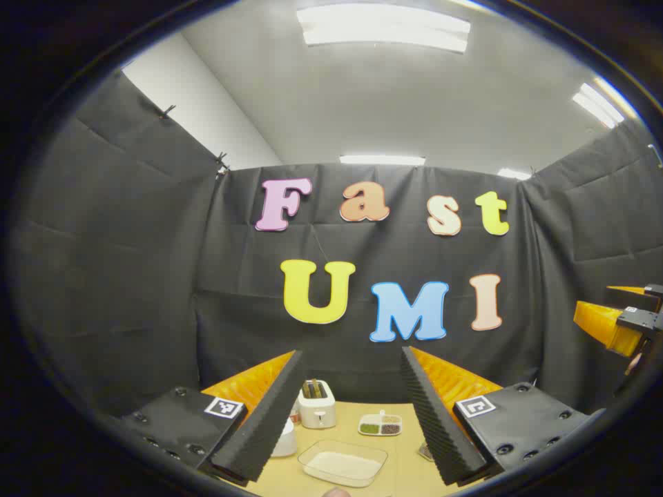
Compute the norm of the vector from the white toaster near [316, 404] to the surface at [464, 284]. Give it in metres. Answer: 0.817
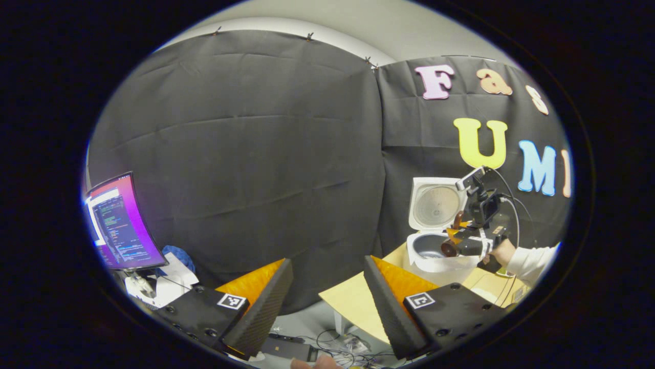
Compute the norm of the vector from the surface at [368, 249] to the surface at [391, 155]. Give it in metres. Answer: 0.860
